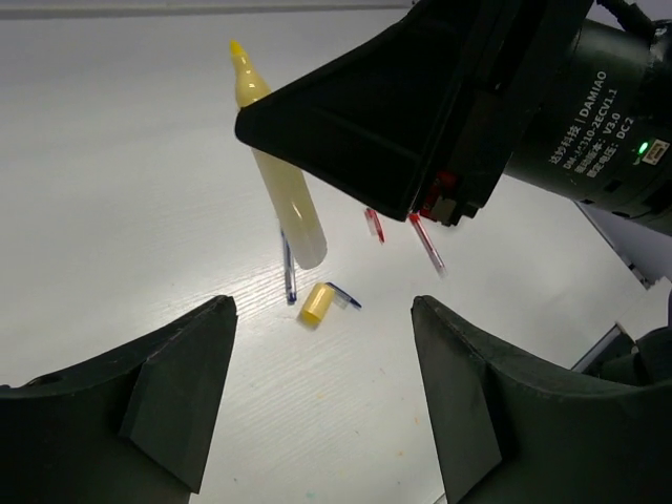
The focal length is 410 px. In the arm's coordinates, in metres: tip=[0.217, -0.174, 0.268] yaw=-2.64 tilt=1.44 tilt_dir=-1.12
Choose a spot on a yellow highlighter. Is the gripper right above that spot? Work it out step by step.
Yellow highlighter: at (284, 179)
Where the gripper would land: (233, 422)
Offset right in the image ≈ -0.018 m, after correcting for the viewing angle (in raw pixels, the point is right of the landing spot)
Offset up in the image ≈ 0.055 m
Image right, in the arm's axes = (cos(yaw), sin(yaw)) = (cos(-2.64), sin(-2.64)) = (-0.877, -0.481)
Image up, in the arm's axes = (-sin(yaw), cos(yaw)) = (0.481, -0.877)
Move = offset right × image right + offset up × image up = -0.018 × (-0.877, -0.481) + 0.055 × (0.481, -0.877) = (0.042, -0.040) m
New position = tip + move = (0.217, -0.174) + (0.042, -0.040) = (0.259, -0.214) m
Distance to move = √(0.042² + (-0.040)²) = 0.058 m
Lined up (within 0.02 m)? 0.058 ≥ 0.02, so no
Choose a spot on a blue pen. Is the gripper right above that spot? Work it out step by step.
Blue pen: at (341, 293)
Where the gripper would land: (233, 422)
Offset right in the image ≈ 0.102 m
Offset up in the image ≈ 0.141 m
Image right, in the arm's axes = (cos(yaw), sin(yaw)) = (cos(-2.64), sin(-2.64)) = (-0.877, -0.481)
Image up, in the arm's axes = (-sin(yaw), cos(yaw)) = (0.481, -0.877)
Move = offset right × image right + offset up × image up = 0.102 × (-0.877, -0.481) + 0.141 × (0.481, -0.877) = (-0.022, -0.173) m
New position = tip + move = (0.217, -0.174) + (-0.022, -0.173) = (0.195, -0.347) m
Distance to move = √((-0.022)² + (-0.173)²) = 0.174 m
Lined up (within 0.02 m)? 0.174 ≥ 0.02, so no
